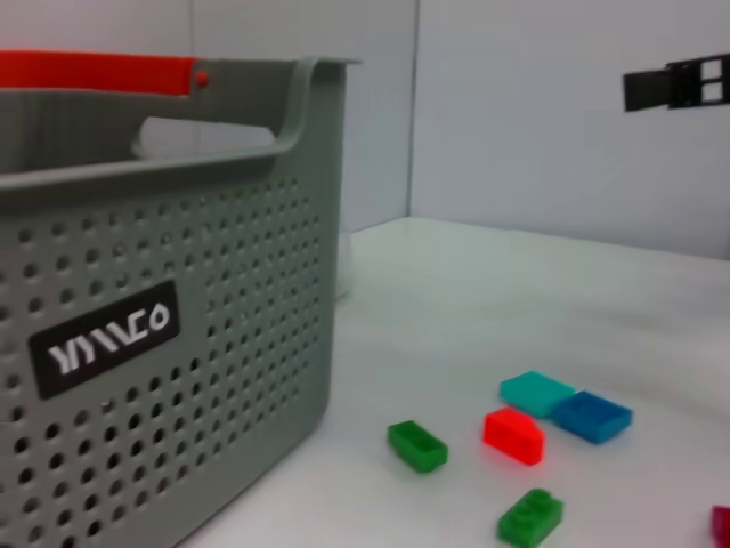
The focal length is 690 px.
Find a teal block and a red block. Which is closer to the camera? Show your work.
Teal block: pixel (533, 393), depth ≈ 40.3 cm
Red block: pixel (513, 433), depth ≈ 35.4 cm
Compare the depths: 35.4 < 40.3
Answer: red block
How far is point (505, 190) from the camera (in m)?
0.88
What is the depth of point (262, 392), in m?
0.31
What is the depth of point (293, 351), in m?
0.33
